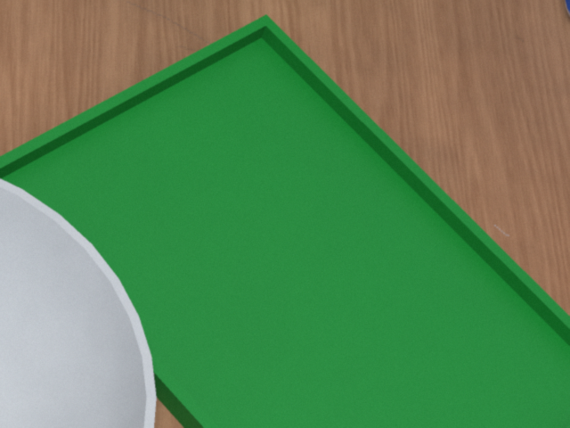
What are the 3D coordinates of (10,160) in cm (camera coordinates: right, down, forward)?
(-9.5, -1.9, 67.9)

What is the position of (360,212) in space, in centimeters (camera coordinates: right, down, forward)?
(2.7, 0.0, 71.2)

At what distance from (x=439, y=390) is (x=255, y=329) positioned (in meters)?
0.067

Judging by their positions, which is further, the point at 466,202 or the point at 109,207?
the point at 466,202

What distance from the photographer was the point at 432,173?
736 millimetres

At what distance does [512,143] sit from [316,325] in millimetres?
127

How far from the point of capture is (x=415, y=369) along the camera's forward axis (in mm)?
677

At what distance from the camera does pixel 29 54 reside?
0.722 m

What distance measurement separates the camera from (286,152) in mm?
721

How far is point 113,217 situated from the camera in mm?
684

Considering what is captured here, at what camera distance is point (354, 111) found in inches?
28.79

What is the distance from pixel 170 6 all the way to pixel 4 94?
0.082 metres

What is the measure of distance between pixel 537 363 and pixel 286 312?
91mm

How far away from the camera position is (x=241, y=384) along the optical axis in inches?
25.84

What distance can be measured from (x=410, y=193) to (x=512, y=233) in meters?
0.041

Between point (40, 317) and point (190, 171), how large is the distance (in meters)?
0.099

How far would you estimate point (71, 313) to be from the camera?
0.625m

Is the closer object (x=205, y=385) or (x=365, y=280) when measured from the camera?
(x=205, y=385)

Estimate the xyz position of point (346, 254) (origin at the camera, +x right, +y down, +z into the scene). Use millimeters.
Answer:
(22, 14, 700)

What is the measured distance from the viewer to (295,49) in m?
0.742
